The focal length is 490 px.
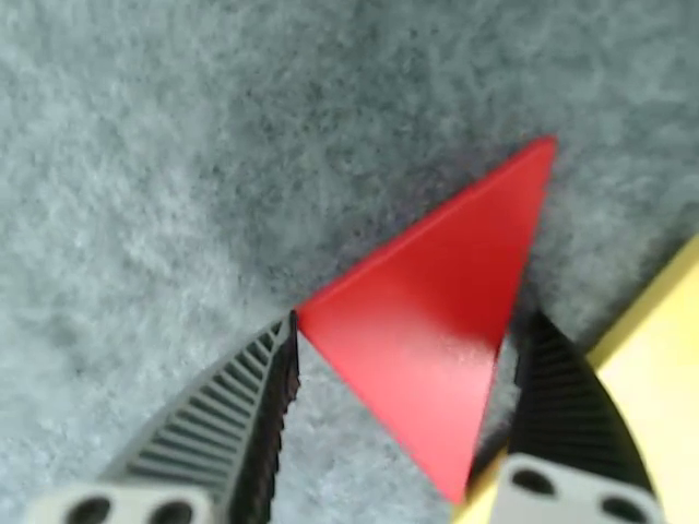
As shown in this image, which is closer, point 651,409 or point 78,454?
point 651,409

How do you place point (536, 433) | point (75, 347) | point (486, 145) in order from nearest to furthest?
point (536, 433), point (486, 145), point (75, 347)

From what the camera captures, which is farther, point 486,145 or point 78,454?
point 78,454

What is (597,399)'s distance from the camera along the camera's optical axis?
3.75 inches

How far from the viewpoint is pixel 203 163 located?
146 millimetres

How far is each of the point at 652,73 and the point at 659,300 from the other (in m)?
0.055

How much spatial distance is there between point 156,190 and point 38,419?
0.108 metres

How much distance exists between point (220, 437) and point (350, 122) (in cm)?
8.7

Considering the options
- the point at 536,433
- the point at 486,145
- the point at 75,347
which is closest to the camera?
the point at 536,433

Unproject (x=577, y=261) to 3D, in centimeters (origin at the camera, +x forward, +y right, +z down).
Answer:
(13.5, 6.2, -0.1)

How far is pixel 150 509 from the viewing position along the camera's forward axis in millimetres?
71

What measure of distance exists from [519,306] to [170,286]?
10.9 centimetres

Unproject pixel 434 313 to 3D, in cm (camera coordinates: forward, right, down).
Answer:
(13.3, 2.2, 1.3)

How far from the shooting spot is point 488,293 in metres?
0.128

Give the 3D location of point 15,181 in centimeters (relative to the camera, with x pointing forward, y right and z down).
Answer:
(15.7, -10.7, -2.7)

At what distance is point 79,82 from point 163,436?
0.110 meters

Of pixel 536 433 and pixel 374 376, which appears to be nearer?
pixel 536 433

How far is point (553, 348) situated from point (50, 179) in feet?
0.504

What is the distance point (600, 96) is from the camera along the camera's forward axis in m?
0.121

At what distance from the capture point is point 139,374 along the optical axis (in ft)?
0.570

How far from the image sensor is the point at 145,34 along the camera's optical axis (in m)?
0.136

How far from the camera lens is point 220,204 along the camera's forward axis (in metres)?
0.149

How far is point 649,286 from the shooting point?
0.432 feet
